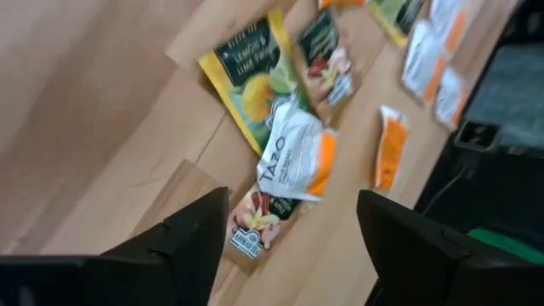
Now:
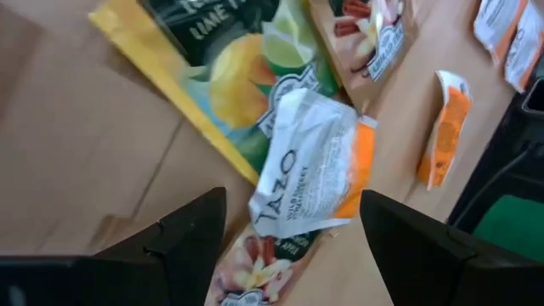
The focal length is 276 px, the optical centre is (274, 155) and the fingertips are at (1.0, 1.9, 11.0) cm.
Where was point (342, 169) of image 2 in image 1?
[313, 157]
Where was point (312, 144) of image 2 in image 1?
[294, 137]
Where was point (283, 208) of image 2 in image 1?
[276, 173]
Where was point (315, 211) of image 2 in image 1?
[296, 181]
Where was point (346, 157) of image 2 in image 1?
[316, 150]
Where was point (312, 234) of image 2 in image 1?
[293, 202]
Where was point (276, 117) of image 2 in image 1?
[274, 118]
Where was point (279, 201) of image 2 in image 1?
[274, 167]
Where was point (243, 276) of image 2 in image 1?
[249, 218]
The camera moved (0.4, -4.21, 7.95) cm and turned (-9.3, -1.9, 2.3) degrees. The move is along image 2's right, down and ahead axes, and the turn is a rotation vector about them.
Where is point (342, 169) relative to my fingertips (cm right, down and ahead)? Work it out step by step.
In image 1: (313, 157)
Lens distortion: small
With the camera's turn undone = (313, 157) rotated by (9.3, 1.9, -2.3) degrees = (322, 110)
Parallax in y = 110 - 169 = -59 px
Pixels from centre = 110 - 155 = -45 px
Depth = (focal length * move down - pixels from centre * move ahead) / parallax = (276 * (-4.21) - (-45) * 7.95) / (-59) = (-1161.96 - (-357.75)) / (-59) = -804.21 / (-59) = 13.6 cm
Right of the camera = (x - centre x) * depth / focal length = (342 - 274) * 13.6 / 276 = 3.4 cm
Down from the camera = (y - centre y) * depth / focal length = (169 - 155) * 13.6 / 276 = 0.7 cm
From the fingertips = (right, down, depth) - fingertips = (3.4, 0.7, 13.6) - (1.0, 1.9, 11.0) = (2.4, -1.2, 2.6) cm
Between the fingers? no
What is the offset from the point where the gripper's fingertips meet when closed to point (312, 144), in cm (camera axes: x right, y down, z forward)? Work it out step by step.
In image 1: (294, 137)
Lens distortion: small
With the camera's turn undone = (294, 137) rotated by (9.3, 1.9, -2.3) degrees = (302, 90)
Parallax in y = 90 - 144 = -54 px
Pixels from centre = 90 - 155 = -65 px
Depth = (focal length * move down - pixels from centre * move ahead) / parallax = (276 * (-4.21) - (-65) * 7.95) / (-54) = (-1161.96 - (-516.75)) / (-54) = -645.21 / (-54) = 11.9 cm
Right of the camera = (x - centre x) * depth / focal length = (312 - 274) * 11.9 / 276 = 1.6 cm
Down from the camera = (y - centre y) * depth / focal length = (144 - 155) * 11.9 / 276 = -0.5 cm
From the fingertips = (right, down, depth) - fingertips = (1.6, -0.5, 11.9) - (1.0, 1.9, 11.0) = (0.6, -2.4, 0.9) cm
Between the fingers? no
